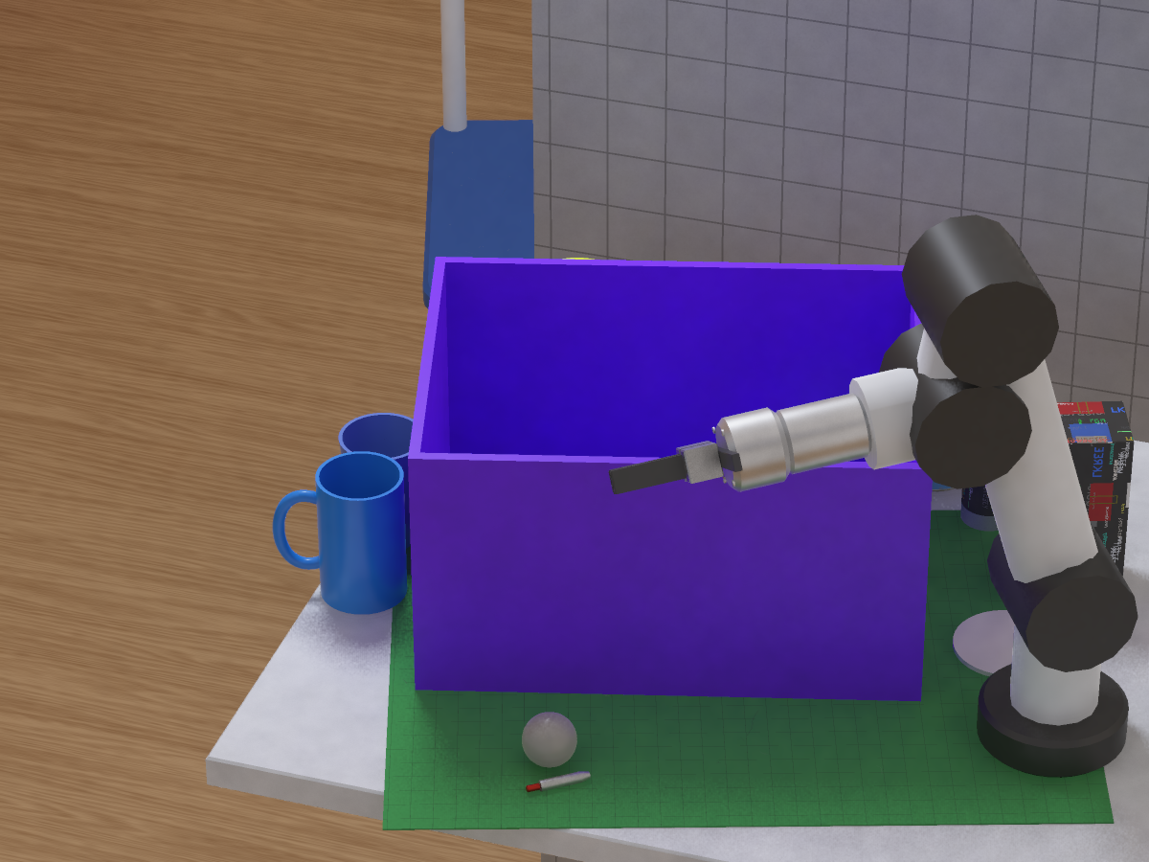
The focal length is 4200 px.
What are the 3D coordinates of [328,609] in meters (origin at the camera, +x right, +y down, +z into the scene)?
(-0.200, 0.145, 3.422)

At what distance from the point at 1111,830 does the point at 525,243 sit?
1.764m

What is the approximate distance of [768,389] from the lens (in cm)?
350.4

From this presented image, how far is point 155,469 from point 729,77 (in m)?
1.662

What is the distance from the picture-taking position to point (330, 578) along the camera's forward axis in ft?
11.175

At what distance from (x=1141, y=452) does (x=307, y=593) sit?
1.633m

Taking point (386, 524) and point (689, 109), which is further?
point (689, 109)

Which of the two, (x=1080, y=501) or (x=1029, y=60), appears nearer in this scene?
(x=1080, y=501)

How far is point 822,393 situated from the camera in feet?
11.496

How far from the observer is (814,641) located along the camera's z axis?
3285 millimetres

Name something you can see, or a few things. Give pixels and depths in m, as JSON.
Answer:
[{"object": "ball", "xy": [549, 739], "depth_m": 3.216}, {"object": "mug", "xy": [354, 532], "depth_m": 3.369}]

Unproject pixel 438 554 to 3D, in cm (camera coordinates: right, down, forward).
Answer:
(-10.6, 9.5, 325.5)

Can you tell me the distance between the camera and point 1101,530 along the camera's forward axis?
3382 mm

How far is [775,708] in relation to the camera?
3306mm

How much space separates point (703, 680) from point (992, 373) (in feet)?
1.405

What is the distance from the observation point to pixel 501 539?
324.5 centimetres

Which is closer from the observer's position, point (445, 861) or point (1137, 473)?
point (1137, 473)

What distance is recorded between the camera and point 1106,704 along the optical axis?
10.663 feet
